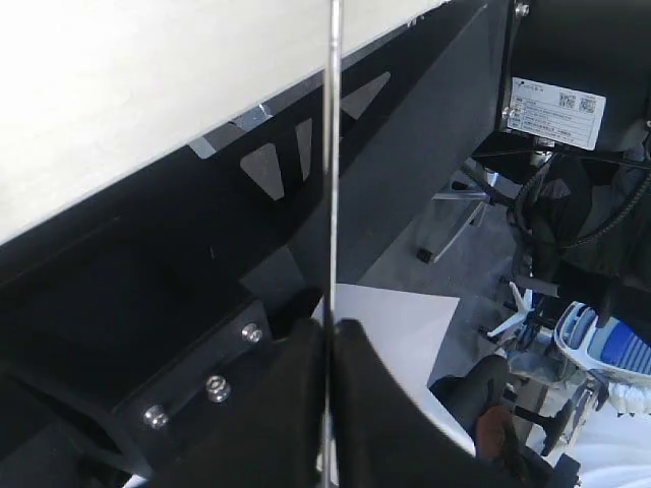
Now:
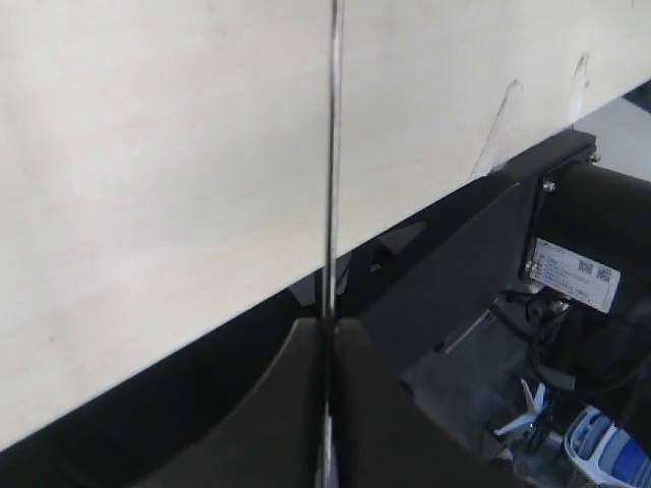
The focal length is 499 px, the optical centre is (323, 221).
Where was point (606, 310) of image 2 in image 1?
[592, 146]
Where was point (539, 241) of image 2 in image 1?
[515, 81]
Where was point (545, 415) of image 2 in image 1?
[535, 312]
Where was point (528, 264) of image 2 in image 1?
[505, 111]
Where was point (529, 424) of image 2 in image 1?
[520, 323]
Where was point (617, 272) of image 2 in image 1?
[602, 99]
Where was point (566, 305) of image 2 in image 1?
[548, 155]
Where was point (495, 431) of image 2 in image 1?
[489, 333]
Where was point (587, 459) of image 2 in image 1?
[576, 348]
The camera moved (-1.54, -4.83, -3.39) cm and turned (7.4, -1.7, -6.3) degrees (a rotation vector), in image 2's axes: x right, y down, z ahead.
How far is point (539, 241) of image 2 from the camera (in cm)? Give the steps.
Same point in image 1: (515, 81)
Lens distortion: small
With the camera's turn undone = (515, 81) rotated by (-7.4, 1.7, 6.3) degrees = (538, 169)
Disparity in y = 169 - 241 = -72 px
Pixels from centre = 169 - 221 = -52 px
Depth = (focal length * move down - pixels from centre * move ahead) / disparity = (499 * (-4.83) - (-52) * (-3.39)) / (-72) = (-2410.17 - 176.28) / (-72) = -2586.45 / (-72) = 35.9 cm
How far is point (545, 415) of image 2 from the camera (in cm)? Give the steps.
Same point in image 1: (535, 312)
Lens distortion: small
With the camera's turn undone = (535, 312) rotated by (-7.4, 1.7, 6.3) degrees = (545, 407)
Disparity in y = 407 - 415 = -8 px, too small to triangulate
Depth by eye ~ 305.9 cm
